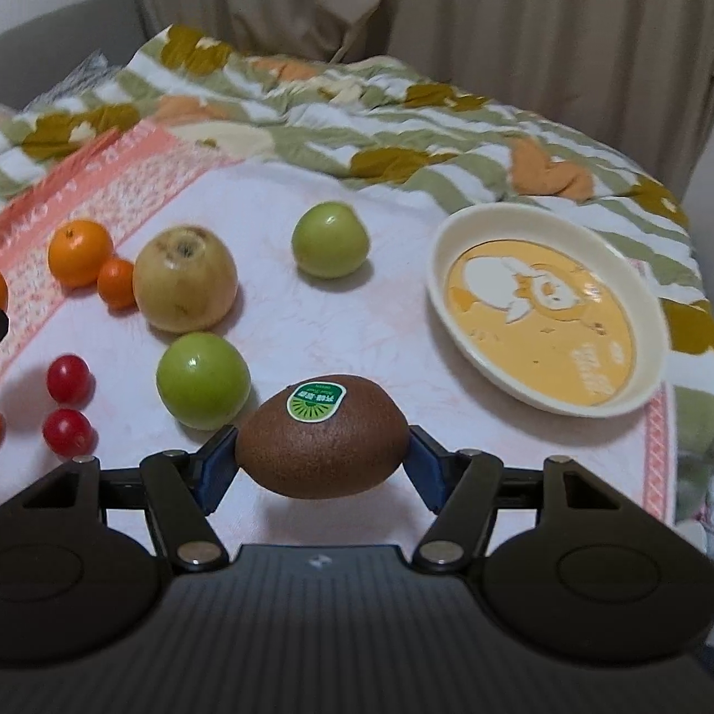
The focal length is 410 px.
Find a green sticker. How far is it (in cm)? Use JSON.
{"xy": [311, 403], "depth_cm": 12.5}
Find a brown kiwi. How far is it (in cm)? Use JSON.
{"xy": [342, 455], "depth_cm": 11.7}
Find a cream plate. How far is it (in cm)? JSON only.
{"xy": [554, 316], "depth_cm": 27.4}
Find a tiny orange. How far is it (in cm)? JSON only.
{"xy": [81, 245], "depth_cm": 28.1}
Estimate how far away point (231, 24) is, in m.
1.189
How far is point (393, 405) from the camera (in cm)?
13.2
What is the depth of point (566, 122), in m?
1.056
